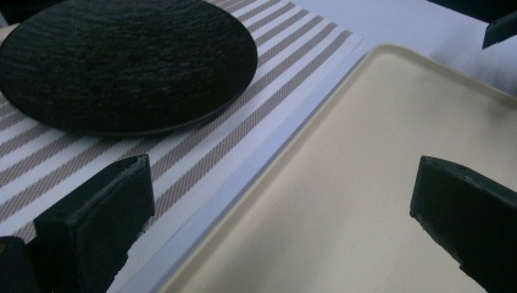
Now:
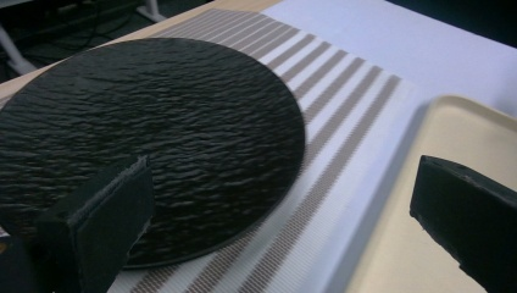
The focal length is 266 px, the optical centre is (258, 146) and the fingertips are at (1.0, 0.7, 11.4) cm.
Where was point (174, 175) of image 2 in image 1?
[150, 89]
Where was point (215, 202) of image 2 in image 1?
[179, 105]
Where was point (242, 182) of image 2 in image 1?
[201, 94]
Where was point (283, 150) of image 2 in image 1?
[238, 75]
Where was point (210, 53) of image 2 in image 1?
[185, 4]
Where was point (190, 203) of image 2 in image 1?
[161, 106]
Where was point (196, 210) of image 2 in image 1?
[165, 110]
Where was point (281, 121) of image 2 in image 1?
[239, 55]
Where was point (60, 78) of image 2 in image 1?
[55, 17]
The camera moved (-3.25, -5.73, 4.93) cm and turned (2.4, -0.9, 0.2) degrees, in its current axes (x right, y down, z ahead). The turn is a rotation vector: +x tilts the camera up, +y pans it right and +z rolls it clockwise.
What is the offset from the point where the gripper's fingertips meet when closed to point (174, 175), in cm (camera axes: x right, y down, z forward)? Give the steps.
In image 1: (150, 89)
Lens distortion: small
With the camera's turn undone = (150, 89) rotated by (-2.4, 0.9, -0.2) degrees = (155, 101)
Disparity in y = 101 − 175 = -74 px
Pixels from centre = 101 − 146 = -45 px
Depth = (focal length × move down − pixels from centre × move ahead) / disparity = (266 × (-5.73) − (-45) × 4.93) / (-74) = (-1524.18 − (-221.85)) / (-74) = -1302.33 / (-74) = 17.6 cm
Right of the camera = (x − centre x) × depth / focal length = (174 − 258) × 17.6 / 266 = -5.6 cm
Down from the camera = (y − centre y) × depth / focal length = (175 − 146) × 17.6 / 266 = 1.9 cm
Offset = (right, down, depth) − fingertips = (-5.6, 1.9, 17.6) − (1.0, 0.7, 11.4) = (-6.6, 1.2, 6.2) cm
Between the fingers? no
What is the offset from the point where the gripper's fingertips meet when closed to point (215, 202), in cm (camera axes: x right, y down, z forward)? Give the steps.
In image 1: (179, 105)
Lens distortion: small
With the camera's turn undone = (179, 105) rotated by (-2.4, 0.9, -0.2) degrees = (184, 117)
Disparity in y = 117 − 202 = -85 px
Pixels from centre = 117 − 146 = -29 px
Depth = (focal length × move down − pixels from centre × move ahead) / disparity = (266 × (-5.73) − (-29) × 4.93) / (-85) = (-1524.18 − (-142.97)) / (-85) = -1381.21 / (-85) = 16.2 cm
Right of the camera = (x − centre x) × depth / focal length = (215 − 258) × 16.2 / 266 = -2.6 cm
Down from the camera = (y − centre y) × depth / focal length = (202 − 146) × 16.2 / 266 = 3.4 cm
Offset = (right, down, depth) − fingertips = (-2.6, 3.4, 16.2) − (1.0, 0.7, 11.4) = (-3.6, 2.7, 4.8) cm
Between the fingers? no
